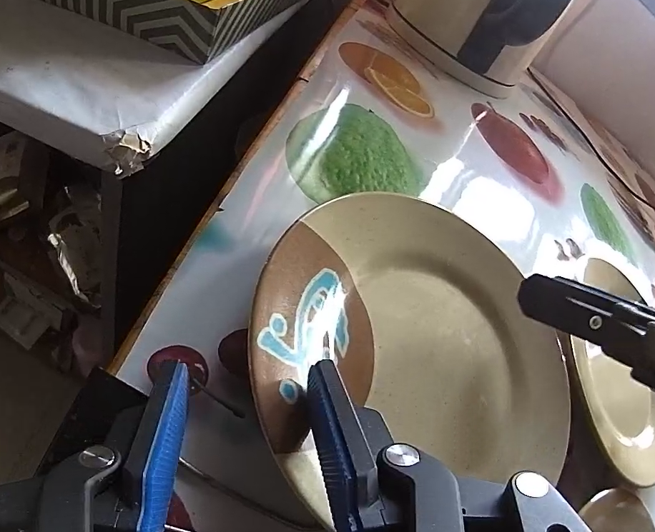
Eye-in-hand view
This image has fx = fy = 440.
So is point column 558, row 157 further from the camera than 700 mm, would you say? No
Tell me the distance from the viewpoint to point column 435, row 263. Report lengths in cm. About 18.4 cm
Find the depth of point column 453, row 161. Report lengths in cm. About 26.1 cm
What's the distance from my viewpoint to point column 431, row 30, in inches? About 13.0 in
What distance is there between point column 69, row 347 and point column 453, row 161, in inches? About 25.2 in
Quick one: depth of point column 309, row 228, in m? About 0.154 m
